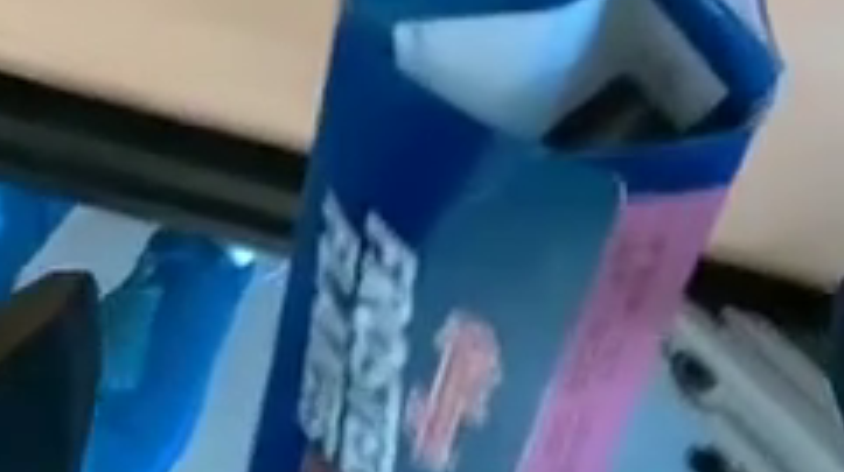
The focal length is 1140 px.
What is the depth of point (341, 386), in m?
0.11
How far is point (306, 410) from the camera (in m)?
0.11
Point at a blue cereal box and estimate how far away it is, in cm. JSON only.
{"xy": [551, 57], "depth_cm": 9.3}
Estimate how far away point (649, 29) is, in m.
0.09
